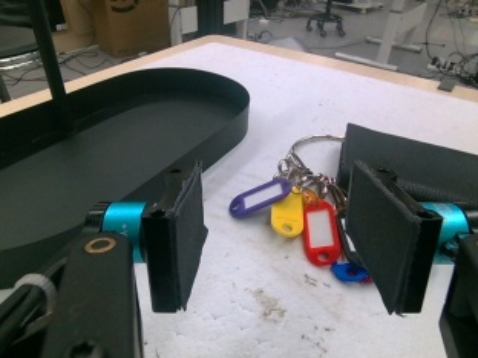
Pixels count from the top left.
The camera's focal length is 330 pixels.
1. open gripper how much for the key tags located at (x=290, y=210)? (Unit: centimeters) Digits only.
2.1
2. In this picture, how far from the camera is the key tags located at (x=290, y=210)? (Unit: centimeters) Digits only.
22.2
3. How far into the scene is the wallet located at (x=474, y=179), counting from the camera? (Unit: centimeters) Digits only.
24.4
